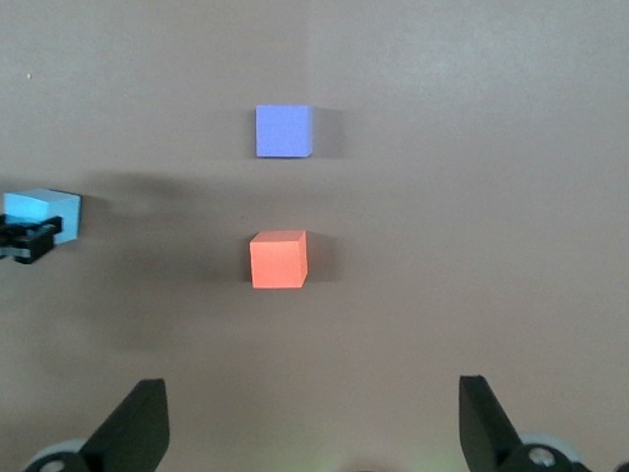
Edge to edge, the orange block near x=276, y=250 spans 7 cm.
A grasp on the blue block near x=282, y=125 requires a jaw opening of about 7 cm.
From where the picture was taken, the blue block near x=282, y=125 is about 58 cm away.
